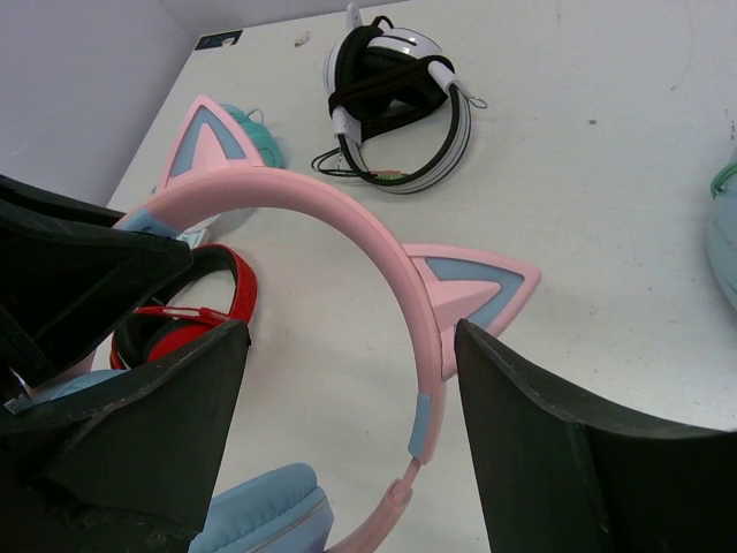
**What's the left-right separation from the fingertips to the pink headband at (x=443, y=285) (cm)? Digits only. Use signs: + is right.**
3.3

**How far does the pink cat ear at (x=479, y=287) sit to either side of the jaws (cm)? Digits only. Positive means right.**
4.5

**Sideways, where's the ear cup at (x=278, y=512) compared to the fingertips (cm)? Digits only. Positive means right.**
-2.7

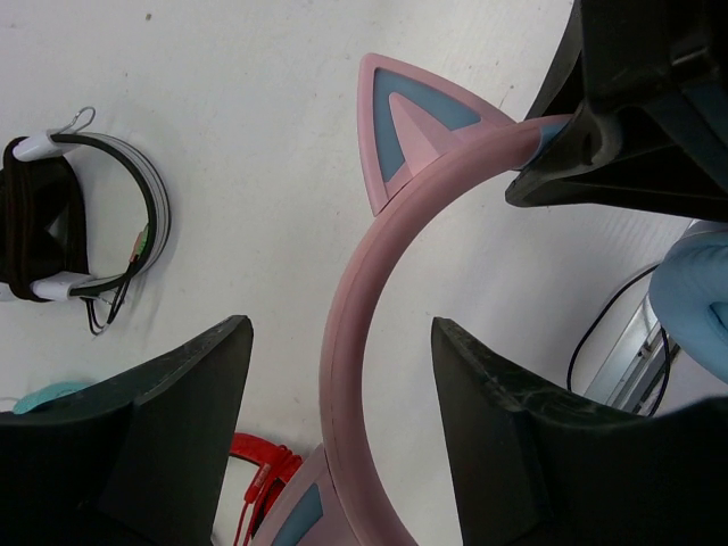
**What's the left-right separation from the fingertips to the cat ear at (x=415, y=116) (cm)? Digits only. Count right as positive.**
2.4

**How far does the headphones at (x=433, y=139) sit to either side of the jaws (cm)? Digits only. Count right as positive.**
3.0

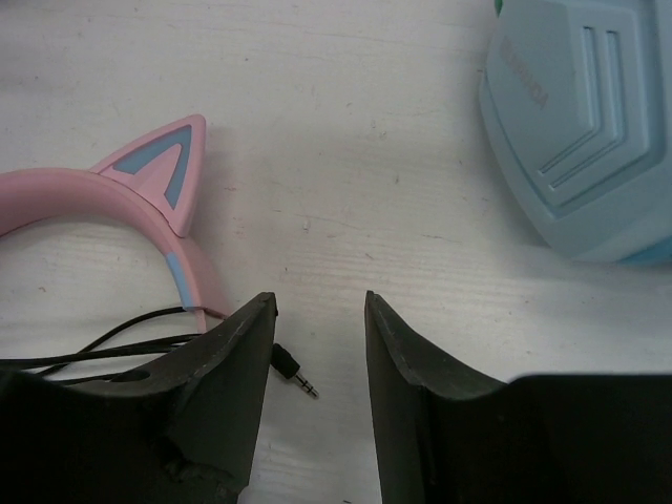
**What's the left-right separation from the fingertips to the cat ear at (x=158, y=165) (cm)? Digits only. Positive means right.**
-6.7

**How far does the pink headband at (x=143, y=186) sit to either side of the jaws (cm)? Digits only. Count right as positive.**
-7.1

